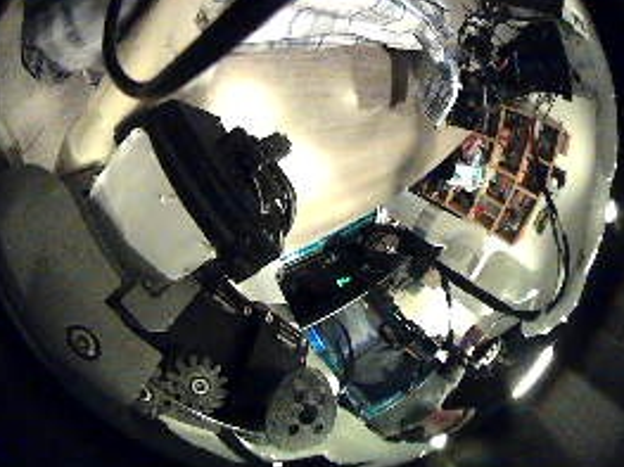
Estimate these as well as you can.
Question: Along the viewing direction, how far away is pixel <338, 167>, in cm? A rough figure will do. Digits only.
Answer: 24

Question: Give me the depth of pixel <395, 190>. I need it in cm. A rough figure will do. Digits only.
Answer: 37

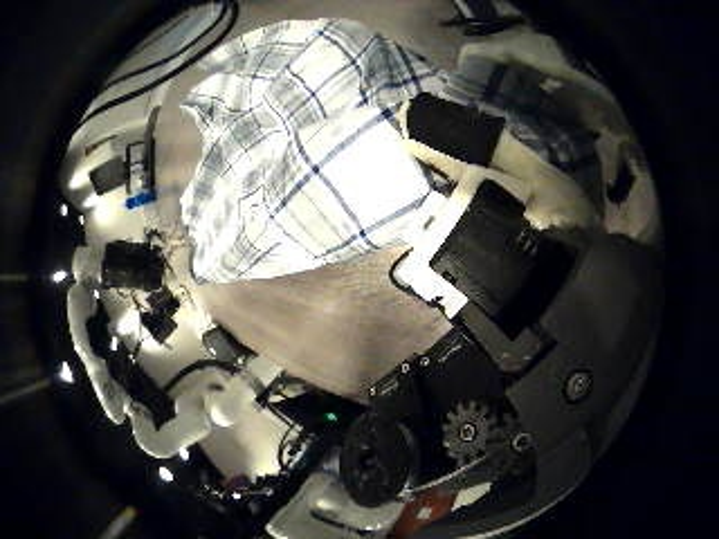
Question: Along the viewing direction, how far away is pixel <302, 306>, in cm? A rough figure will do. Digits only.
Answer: 20

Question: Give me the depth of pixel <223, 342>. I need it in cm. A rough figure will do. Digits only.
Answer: 129

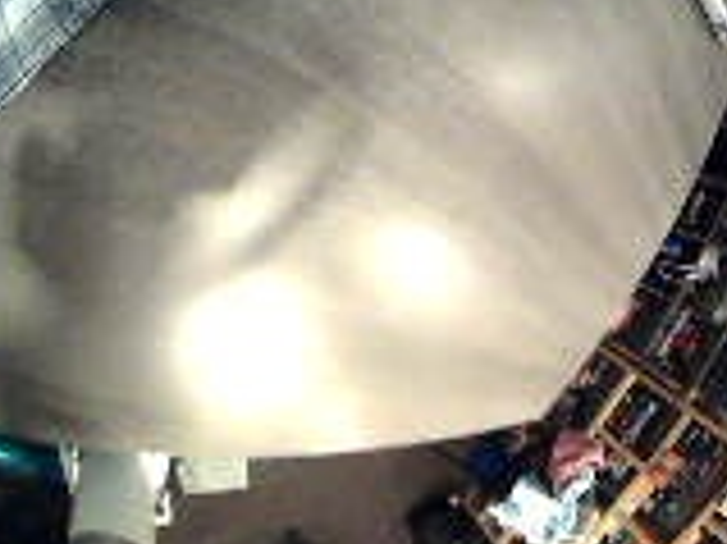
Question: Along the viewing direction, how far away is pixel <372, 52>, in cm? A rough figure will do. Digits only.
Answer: 21

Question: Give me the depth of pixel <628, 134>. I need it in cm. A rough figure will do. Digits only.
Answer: 30

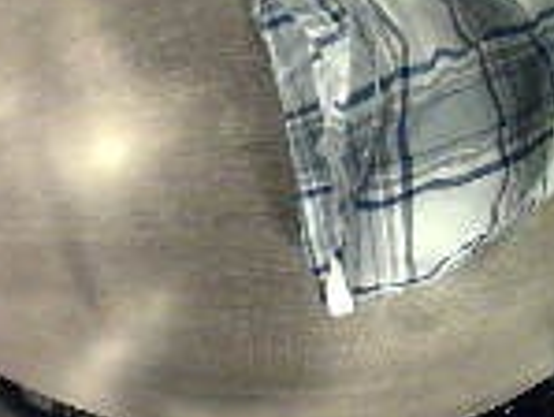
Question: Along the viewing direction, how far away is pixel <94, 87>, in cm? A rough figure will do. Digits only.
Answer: 9

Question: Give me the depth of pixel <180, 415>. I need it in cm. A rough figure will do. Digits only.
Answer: 20

